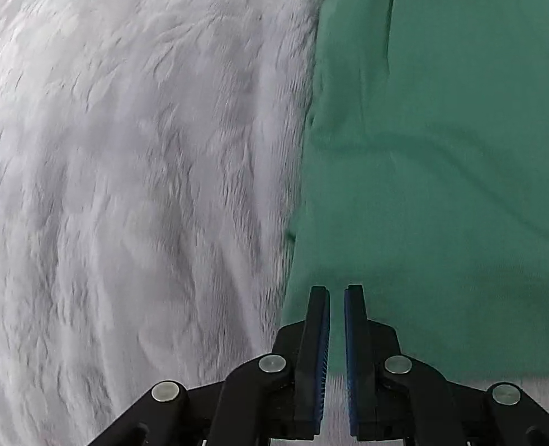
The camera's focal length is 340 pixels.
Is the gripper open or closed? Slightly open
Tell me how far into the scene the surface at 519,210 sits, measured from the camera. Looks like 13.1 centimetres.
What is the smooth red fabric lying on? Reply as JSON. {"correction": "the smooth fabric is green, not red", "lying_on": "a fluffy pale grey surface"}
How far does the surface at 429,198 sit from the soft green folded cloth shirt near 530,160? Somewhere around 6.1 centimetres.
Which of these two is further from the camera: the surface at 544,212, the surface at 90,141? The surface at 90,141 is the more distant one.
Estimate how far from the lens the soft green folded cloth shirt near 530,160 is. About 13.2 centimetres.
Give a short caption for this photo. Gripper above cloth on a fluffy surface
